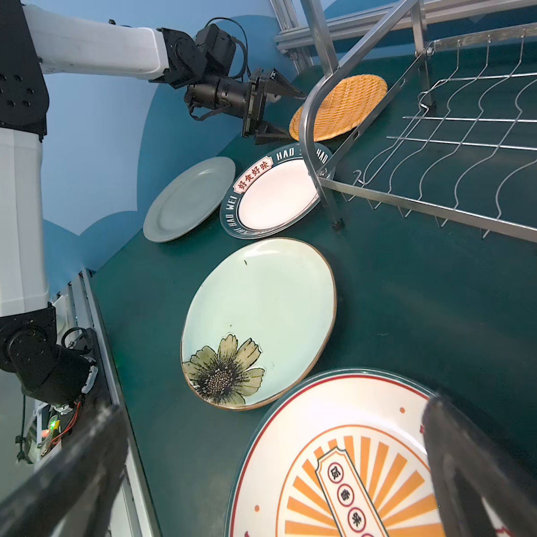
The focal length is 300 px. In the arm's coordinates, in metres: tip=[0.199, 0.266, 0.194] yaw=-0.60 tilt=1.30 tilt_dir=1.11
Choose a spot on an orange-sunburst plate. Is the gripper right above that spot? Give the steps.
Orange-sunburst plate: at (347, 464)
Going straight down, the gripper lands at: (381, 513)
Error right in the picture: about -0.019 m
Error up in the picture: about 0.027 m
Picture right, in the arm's axes = (cos(yaw), sin(yaw)) = (cos(-0.60), sin(-0.60)) = (0.825, -0.565)
Picture up, in the arm's axes = (-sin(yaw), cos(yaw)) = (0.565, 0.825)
Move = error right * picture right + error up * picture up = -0.019 * (0.825, -0.565) + 0.027 * (0.565, 0.825) = (0.000, 0.033) m
Goal = tip + move = (0.199, 0.266) + (0.000, 0.033) = (0.199, 0.299) m
Distance to move = sqrt(0.000^2 + 0.033^2) = 0.033 m
Lined up (within 0.02 m)? 0.033 >= 0.02, so no
